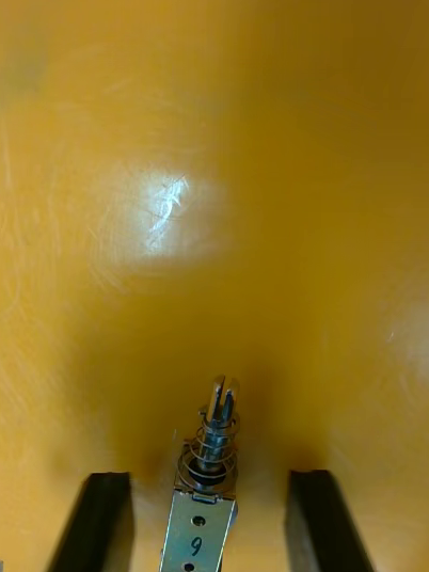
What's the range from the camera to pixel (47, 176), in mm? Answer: 82
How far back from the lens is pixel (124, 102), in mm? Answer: 76
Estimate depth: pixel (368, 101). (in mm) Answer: 72
